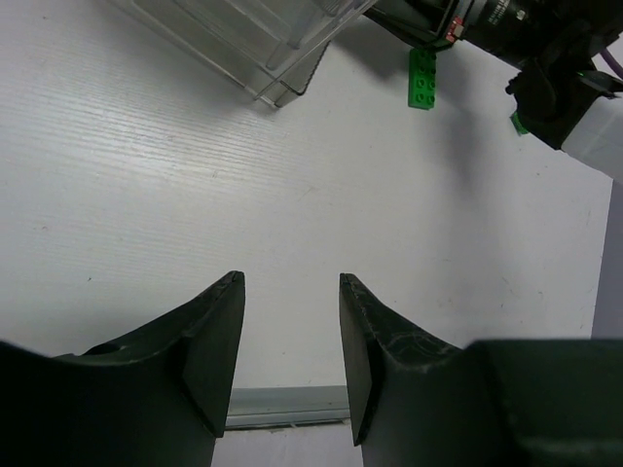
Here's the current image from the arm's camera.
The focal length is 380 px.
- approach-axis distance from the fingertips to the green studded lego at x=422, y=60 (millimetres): 352
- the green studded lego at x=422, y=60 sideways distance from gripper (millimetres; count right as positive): 139
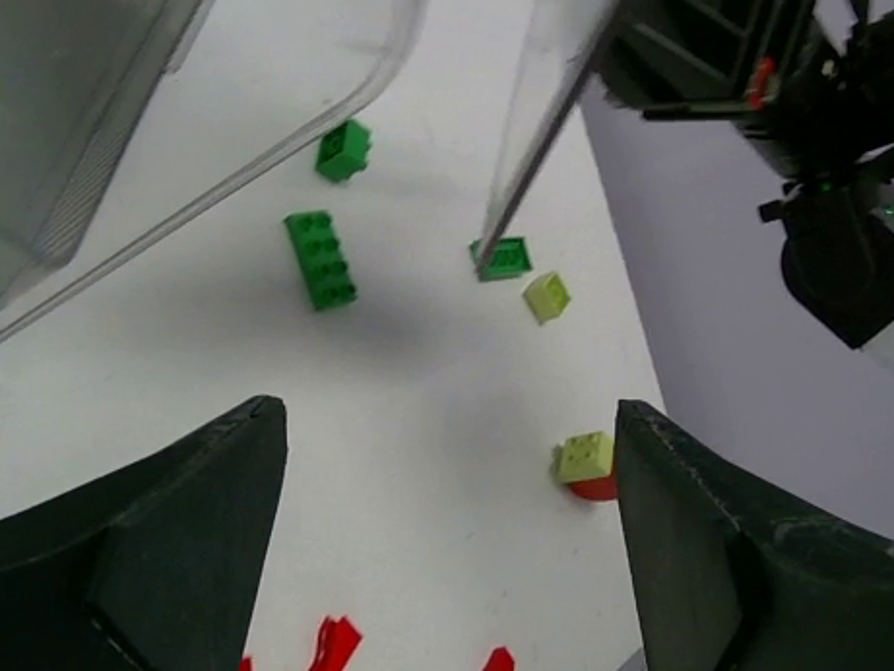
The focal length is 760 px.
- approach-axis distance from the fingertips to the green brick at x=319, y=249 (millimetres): 266
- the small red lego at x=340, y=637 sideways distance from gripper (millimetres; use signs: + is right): -70
